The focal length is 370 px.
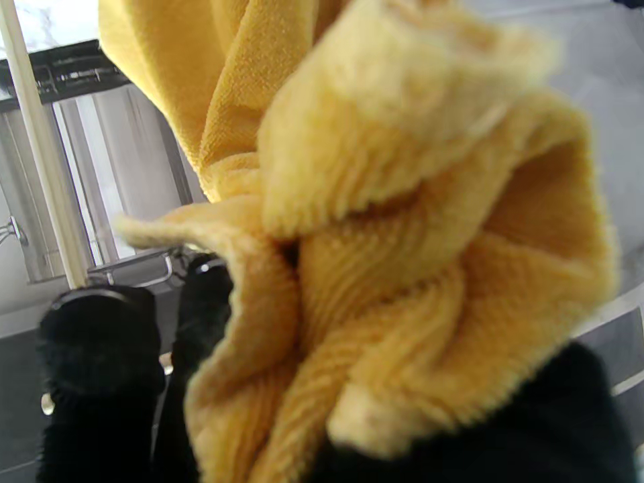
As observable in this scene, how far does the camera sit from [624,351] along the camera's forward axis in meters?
0.77

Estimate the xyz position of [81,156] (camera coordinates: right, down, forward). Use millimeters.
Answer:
(-329, -116, 469)

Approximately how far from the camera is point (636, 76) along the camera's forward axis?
735mm

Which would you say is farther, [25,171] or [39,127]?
[25,171]

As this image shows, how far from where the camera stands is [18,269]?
17.42 inches

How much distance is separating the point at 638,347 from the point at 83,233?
3.345 ft

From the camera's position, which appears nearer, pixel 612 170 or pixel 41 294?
pixel 41 294

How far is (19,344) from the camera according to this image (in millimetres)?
436

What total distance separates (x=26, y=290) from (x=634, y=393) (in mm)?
1090

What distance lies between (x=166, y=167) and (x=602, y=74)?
0.76 m

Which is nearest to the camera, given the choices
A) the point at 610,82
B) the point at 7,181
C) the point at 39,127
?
the point at 39,127

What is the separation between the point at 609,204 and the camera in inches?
28.97

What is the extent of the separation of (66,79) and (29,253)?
239mm

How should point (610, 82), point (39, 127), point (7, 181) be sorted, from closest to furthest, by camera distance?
point (39, 127) < point (7, 181) < point (610, 82)

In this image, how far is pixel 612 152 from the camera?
72.8cm

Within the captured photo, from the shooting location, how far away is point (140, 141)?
0.48m

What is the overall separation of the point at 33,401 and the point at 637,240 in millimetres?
1074

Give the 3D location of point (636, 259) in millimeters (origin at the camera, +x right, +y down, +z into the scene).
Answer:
(612, 37, 782)

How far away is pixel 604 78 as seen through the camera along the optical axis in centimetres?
70.4

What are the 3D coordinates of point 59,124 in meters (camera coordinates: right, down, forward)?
(-0.358, -0.160, 0.463)

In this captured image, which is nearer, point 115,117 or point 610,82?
point 115,117

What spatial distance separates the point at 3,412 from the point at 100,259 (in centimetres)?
23.2

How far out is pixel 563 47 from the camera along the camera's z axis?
66.2 centimetres
